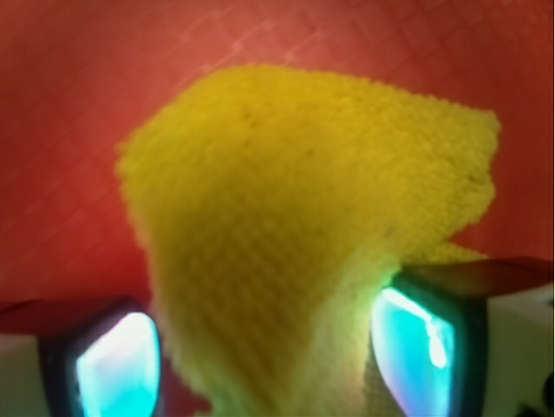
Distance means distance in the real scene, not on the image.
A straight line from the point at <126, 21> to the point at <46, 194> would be 0.05 metres long.
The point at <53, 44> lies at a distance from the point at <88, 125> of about 0.02 metres.
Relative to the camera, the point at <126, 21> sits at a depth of 0.07 metres.
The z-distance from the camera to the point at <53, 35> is 0.07 metres.
